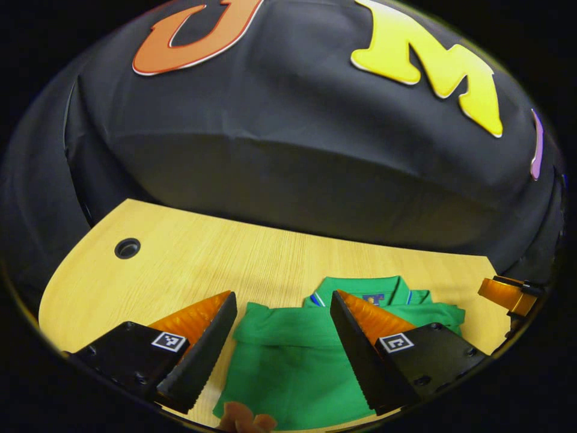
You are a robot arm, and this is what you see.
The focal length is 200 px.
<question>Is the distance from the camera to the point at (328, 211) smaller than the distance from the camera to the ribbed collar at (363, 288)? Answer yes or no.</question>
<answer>No</answer>
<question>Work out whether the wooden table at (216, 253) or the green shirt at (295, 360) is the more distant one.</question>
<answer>The wooden table is further.</answer>
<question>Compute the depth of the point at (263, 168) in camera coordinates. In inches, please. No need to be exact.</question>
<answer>The camera is 11 inches from the point at (263, 168).</answer>
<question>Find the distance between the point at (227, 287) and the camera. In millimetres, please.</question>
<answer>The point at (227, 287) sits about 231 millimetres away.</answer>
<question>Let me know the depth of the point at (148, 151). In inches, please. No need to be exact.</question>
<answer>Depth: 11 inches.</answer>
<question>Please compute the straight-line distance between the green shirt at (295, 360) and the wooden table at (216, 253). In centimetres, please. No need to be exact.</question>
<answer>approx 21 centimetres</answer>
